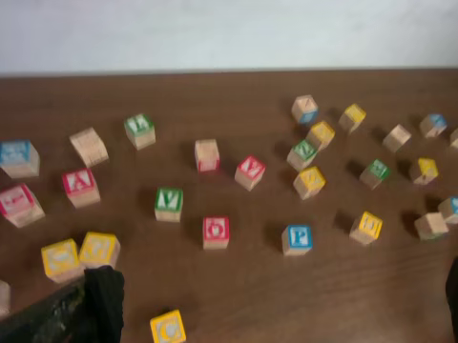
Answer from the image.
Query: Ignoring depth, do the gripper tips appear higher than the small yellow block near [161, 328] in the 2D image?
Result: yes
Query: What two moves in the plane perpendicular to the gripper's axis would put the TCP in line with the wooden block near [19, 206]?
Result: 28.7 centimeters to the left / 11.3 centimeters down
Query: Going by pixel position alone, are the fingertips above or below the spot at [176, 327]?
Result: above
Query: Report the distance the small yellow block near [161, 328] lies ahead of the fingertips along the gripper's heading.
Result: 14.3 centimeters
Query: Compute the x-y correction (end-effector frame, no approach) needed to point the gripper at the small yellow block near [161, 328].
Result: 11.7 centimeters to the left / 21.2 centimeters down
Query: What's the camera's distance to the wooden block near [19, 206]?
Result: 34.4 centimeters
